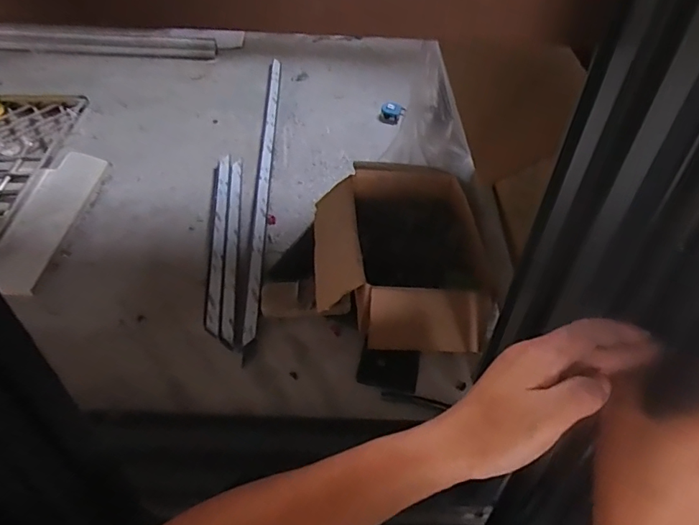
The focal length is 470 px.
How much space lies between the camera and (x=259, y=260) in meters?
1.168

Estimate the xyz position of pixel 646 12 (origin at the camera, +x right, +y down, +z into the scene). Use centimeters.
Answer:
(21.5, -18.1, 33.5)

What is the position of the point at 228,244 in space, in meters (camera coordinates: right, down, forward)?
(-0.304, -0.046, 1.202)

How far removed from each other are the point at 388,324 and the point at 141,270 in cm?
64.4

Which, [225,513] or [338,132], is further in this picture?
[338,132]

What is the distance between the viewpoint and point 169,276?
3.712 ft

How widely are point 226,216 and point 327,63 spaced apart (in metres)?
0.849

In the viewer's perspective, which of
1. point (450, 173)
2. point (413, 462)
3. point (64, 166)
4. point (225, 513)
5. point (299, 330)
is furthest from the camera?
point (64, 166)

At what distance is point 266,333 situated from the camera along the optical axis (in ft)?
3.379

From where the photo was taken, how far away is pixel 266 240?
1.215m

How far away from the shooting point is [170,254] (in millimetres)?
1183

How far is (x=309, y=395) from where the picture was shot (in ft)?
3.202

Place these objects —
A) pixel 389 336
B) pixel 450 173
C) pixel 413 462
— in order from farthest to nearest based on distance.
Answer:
1. pixel 450 173
2. pixel 389 336
3. pixel 413 462

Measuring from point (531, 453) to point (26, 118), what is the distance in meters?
1.788

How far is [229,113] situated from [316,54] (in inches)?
19.06

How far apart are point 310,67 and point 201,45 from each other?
0.426 metres

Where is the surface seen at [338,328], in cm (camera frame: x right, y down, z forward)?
(-2.5, 14.6, 105.0)

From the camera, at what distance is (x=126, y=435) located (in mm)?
862

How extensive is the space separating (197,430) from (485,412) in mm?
791

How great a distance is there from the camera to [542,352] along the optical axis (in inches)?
11.31

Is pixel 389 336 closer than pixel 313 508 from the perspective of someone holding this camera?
No

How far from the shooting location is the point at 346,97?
1.634 meters

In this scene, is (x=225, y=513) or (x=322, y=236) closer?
(x=225, y=513)
